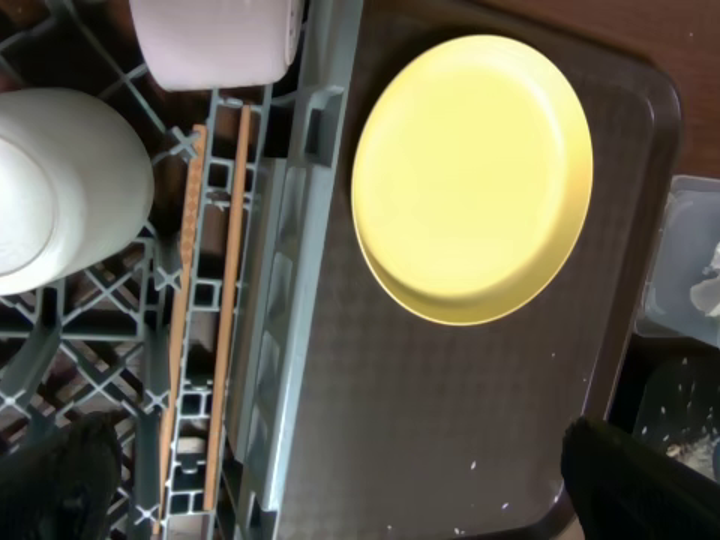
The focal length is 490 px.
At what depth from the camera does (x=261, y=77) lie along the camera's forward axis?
0.19 meters

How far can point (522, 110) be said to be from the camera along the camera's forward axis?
334 millimetres

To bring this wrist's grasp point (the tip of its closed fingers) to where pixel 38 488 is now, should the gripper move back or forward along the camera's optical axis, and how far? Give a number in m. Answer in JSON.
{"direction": "back", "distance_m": 0.023}

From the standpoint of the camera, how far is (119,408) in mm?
272

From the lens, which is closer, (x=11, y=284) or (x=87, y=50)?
(x=11, y=284)

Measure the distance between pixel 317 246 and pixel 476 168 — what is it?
0.565 ft

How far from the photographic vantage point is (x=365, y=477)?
359mm

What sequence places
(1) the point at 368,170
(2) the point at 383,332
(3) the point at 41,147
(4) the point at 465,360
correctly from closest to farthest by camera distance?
1. (3) the point at 41,147
2. (1) the point at 368,170
3. (2) the point at 383,332
4. (4) the point at 465,360

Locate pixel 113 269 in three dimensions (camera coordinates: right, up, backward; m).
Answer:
(-0.130, 0.000, -0.250)

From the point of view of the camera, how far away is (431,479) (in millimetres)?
384

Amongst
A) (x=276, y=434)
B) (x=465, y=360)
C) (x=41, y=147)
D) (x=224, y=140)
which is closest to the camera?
(x=41, y=147)

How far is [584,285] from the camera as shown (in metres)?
0.40

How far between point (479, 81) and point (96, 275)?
0.26 m

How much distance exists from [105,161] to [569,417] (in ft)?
1.35

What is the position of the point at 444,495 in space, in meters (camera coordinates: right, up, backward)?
(0.068, -0.182, -0.394)

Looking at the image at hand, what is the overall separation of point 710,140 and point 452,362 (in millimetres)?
294

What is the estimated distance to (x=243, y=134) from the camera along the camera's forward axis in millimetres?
258

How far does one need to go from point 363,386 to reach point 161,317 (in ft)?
0.48

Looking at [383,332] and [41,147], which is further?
[383,332]

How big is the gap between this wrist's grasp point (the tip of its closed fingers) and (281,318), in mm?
131

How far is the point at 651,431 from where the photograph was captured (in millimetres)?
468

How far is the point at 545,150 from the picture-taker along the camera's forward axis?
1.144ft

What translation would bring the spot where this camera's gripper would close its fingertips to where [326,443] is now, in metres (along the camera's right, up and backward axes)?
(-0.018, -0.087, -0.244)

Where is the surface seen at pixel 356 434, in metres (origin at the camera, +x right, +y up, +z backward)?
(-0.003, -0.117, -0.347)

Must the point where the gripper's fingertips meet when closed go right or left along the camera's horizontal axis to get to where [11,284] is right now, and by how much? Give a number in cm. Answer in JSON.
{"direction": "left", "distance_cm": 10.2}

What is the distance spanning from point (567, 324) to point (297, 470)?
0.791 ft

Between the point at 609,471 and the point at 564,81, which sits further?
the point at 564,81
